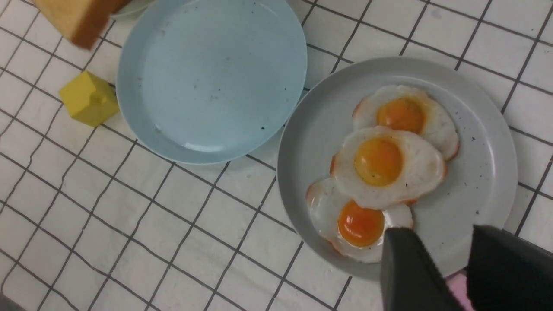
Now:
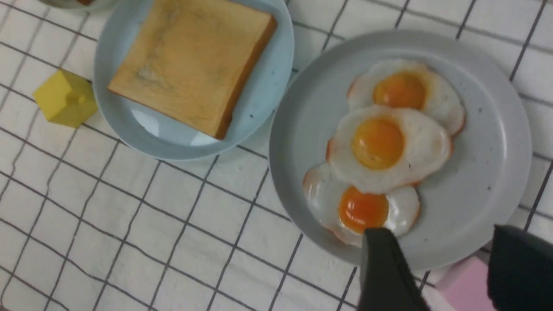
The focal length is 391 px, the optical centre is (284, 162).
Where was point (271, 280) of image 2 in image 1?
[268, 285]
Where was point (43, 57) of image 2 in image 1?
[69, 59]
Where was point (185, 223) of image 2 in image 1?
[192, 224]
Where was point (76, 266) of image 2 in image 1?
[81, 258]
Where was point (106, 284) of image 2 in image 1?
[108, 278]
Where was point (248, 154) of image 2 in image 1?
[257, 164]
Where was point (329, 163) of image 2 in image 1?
[332, 177]
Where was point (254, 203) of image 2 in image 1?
[258, 210]
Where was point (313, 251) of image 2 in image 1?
[311, 260]
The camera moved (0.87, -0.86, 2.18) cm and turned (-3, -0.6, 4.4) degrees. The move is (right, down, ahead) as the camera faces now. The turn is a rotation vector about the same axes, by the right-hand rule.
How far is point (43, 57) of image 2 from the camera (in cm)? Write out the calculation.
Match in image 1: (69, 59)
Lens distortion: small
Without the rotation = (69, 59) rotated by (3, 0.6, -4.4) degrees = (63, 54)
Parallax in x = 63 - 43 = 20 px
Pixels from centre = 63 - 284 = -221 px
Depth = (focal length · move right - pixels from centre · move ahead) / parallax = (391 · 0.87 - (-221) · 2.18) / 20 = (340.17 - (-481.78)) / 20 = 821.95 / 20 = 41.1 cm
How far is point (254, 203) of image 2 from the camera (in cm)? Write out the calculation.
Match in image 1: (258, 210)
Lens distortion: small
Without the rotation = (258, 210) rotated by (3, 0.6, -4.4) degrees = (265, 191)
Parallax in y = 191 - 203 = -12 px
Pixels from centre = 191 - 162 = 29 px
Depth = (focal length · move down - pixels from centre · move ahead) / parallax = (391 · (-0.86) - 29 · 2.18) / (-12) = (-336.26 - 63.22) / (-12) = -399.48 / (-12) = 33.3 cm
